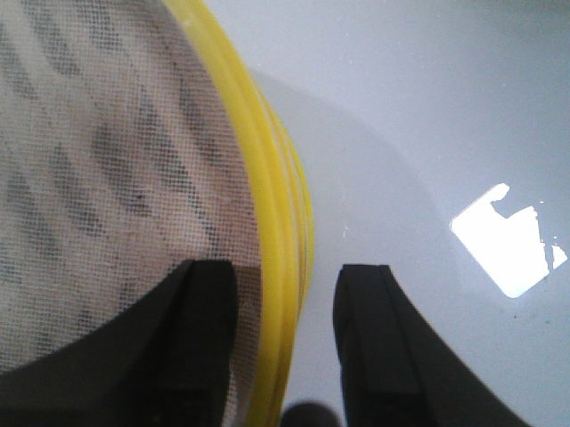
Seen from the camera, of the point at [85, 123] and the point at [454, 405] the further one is the point at [85, 123].
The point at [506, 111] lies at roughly 8.3 inches from the camera.
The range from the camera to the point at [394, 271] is 8.4 inches.
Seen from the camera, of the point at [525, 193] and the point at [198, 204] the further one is the point at [525, 193].
